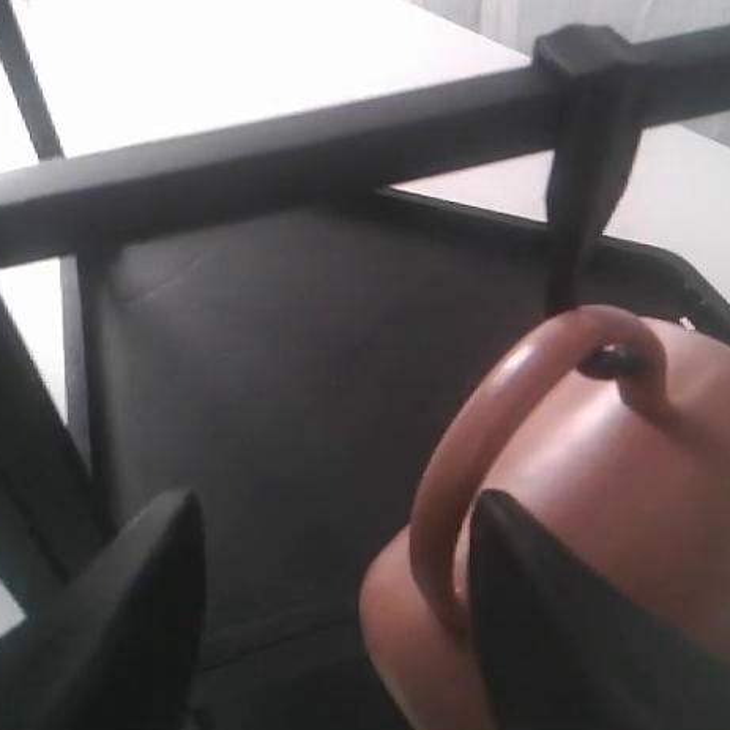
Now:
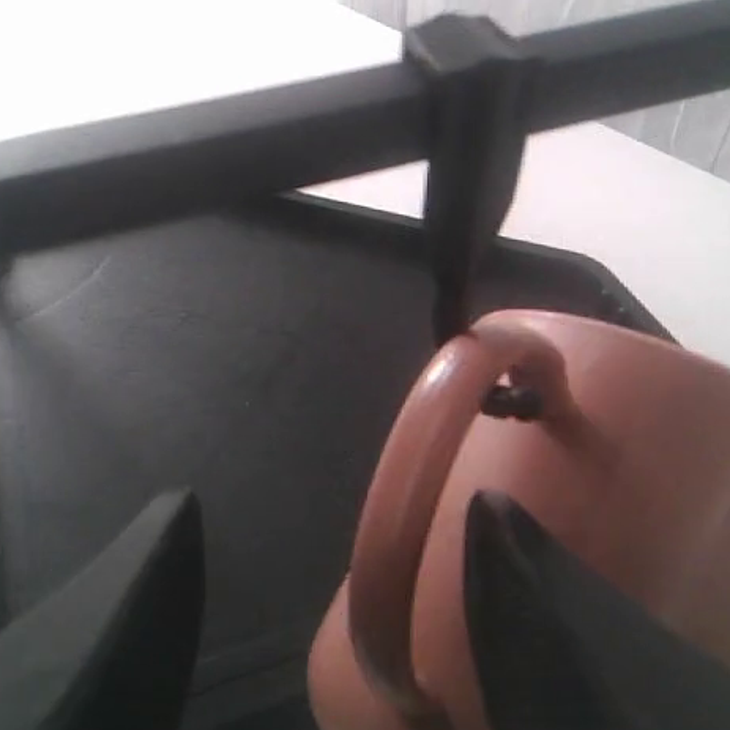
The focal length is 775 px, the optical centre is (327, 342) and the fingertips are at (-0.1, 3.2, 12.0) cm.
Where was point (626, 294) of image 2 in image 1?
[707, 287]
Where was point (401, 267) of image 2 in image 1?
[483, 258]
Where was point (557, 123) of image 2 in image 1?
[670, 120]
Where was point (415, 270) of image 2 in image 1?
[500, 262]
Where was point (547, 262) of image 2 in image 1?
[635, 257]
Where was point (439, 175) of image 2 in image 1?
[561, 164]
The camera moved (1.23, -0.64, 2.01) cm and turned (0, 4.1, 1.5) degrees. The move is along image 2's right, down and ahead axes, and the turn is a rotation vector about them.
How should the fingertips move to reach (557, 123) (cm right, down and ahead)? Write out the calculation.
Same point in image 1: (670, 120)
Lens distortion: small
Without the rotation = (670, 120) rotated by (0, -4.1, -1.5) degrees = (600, 118)
Parallax in x = 600 - 557 = 43 px
Pixels from centre = 600 - 327 = 273 px
Depth = (focal length * move right - pixels from centre * move ahead) / parallax = (775 * 1.23 - 273 * 2.01) / 43 = (953.25 - 548.73) / 43 = 404.52 / 43 = 9.4 cm
Right of the camera = (x - centre x) * depth / focal length = (557 - 327) * 9.4 / 775 = 2.8 cm
Down from the camera = (y - centre y) * depth / focal length = (123 - 342) * 9.4 / 775 = -2.7 cm
From the fingertips = (right, down, depth) - fingertips = (2.8, -2.7, 9.4) - (-0.1, 3.2, 12.0) = (2.9, -5.9, -2.6) cm
Between the fingers? no
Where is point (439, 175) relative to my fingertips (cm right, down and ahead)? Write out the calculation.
Same point in image 1: (561, 164)
Lens distortion: small
Without the rotation = (561, 164) rotated by (0, -4.1, -1.5) degrees = (497, 162)
Parallax in x = 497 - 439 = 58 px
Pixels from centre = 497 - 327 = 170 px
Depth = (focal length * move right - pixels from centre * move ahead) / parallax = (775 * 1.23 - 170 * 2.01) / 58 = (953.25 - 341.7) / 58 = 611.55 / 58 = 10.5 cm
Right of the camera = (x - centre x) * depth / focal length = (439 - 327) * 10.5 / 775 = 1.5 cm
Down from the camera = (y - centre y) * depth / focal length = (175 - 342) * 10.5 / 775 = -2.3 cm
From the fingertips = (right, down, depth) - fingertips = (1.5, -2.3, 10.5) - (-0.1, 3.2, 12.0) = (1.6, -5.5, -1.5) cm
Between the fingers? no
